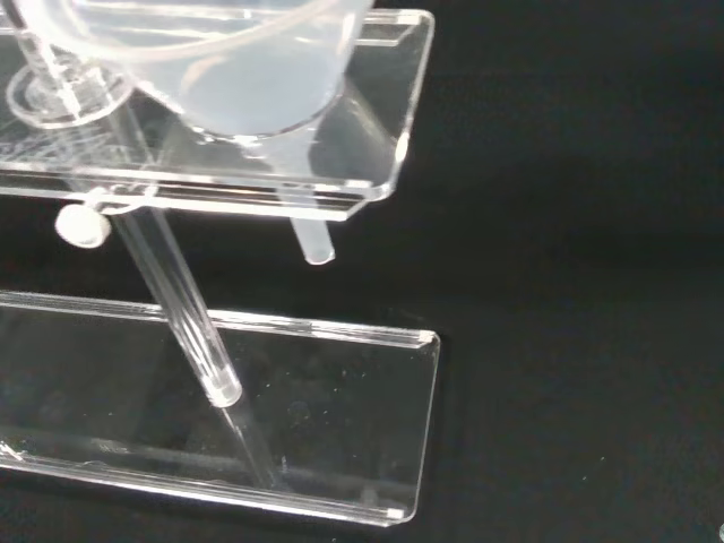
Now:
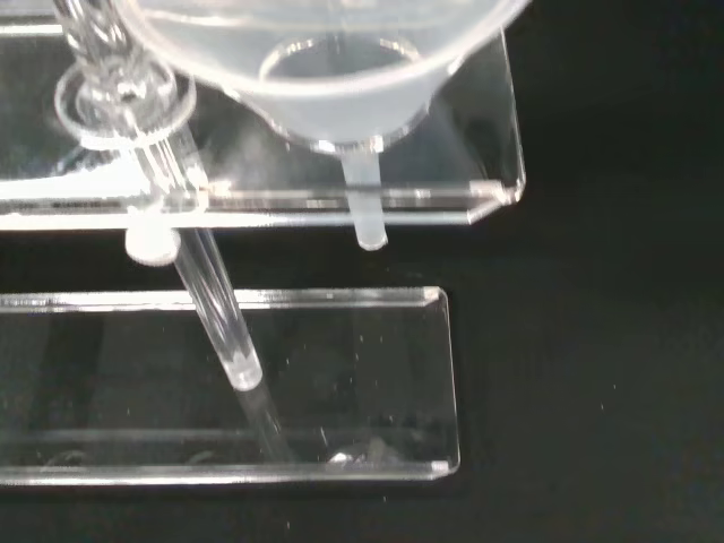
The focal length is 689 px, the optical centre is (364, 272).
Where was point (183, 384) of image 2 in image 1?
[166, 394]
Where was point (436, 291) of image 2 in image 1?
[430, 335]
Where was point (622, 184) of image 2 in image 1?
[651, 252]
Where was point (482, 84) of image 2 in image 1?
[393, 97]
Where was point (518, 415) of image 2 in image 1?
[490, 474]
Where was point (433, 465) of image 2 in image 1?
[389, 512]
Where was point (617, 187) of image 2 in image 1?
[644, 254]
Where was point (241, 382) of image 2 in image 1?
[218, 398]
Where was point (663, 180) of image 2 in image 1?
[697, 252]
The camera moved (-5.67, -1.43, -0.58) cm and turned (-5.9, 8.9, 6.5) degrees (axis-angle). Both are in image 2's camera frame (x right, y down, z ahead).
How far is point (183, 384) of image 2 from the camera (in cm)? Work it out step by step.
Match in image 1: (166, 394)
Lens distortion: small
With the camera's turn undone = (166, 394) rotated by (5.9, -8.9, -6.5) degrees = (60, 355)
Shift in x = 60 - 183 = -123 px
Pixels from centre = 60 - 364 = -304 px
Depth = (focal length * move right - pixels from centre * move ahead) / shift = (689 * (-5.67) - (-304) * (-0.58)) / (-123) = (-3906.63 - 176.32) / (-123) = -4082.95 / (-123) = 33.2 cm
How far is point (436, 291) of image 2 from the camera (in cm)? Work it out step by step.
Match in image 1: (430, 335)
Lens distortion: small
With the camera's turn undone = (430, 335) rotated by (5.9, -8.9, -6.5) degrees = (325, 262)
Shift in x = 325 - 436 = -111 px
Pixels from centre = 325 - 364 = -39 px
Depth = (focal length * move right - pixels from centre * move ahead) / shift = (689 * (-5.67) - (-39) * (-0.58)) / (-111) = (-3906.63 - 22.62) / (-111) = -3929.25 / (-111) = 35.4 cm
